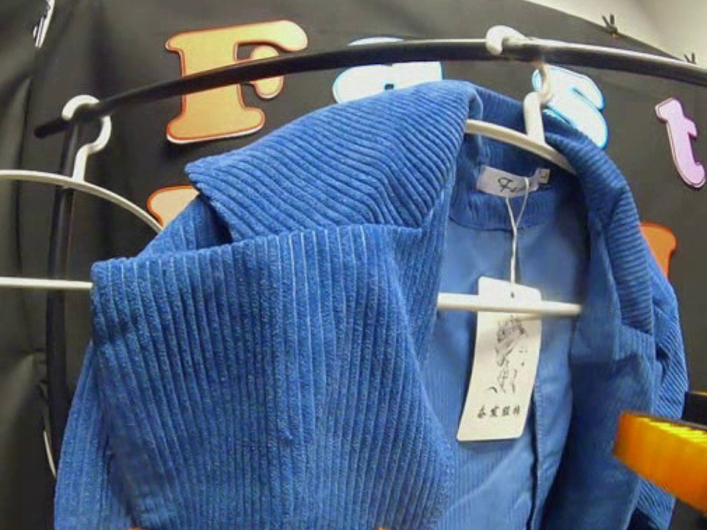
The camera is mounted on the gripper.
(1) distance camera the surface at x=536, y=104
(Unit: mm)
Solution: 239
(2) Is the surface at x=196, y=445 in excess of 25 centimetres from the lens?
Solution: no
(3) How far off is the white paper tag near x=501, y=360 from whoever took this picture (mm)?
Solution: 222
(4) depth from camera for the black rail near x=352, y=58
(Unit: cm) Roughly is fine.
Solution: 27
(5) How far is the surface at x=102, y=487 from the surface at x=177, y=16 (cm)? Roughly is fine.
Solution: 111
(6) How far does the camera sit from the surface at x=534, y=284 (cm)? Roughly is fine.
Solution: 24
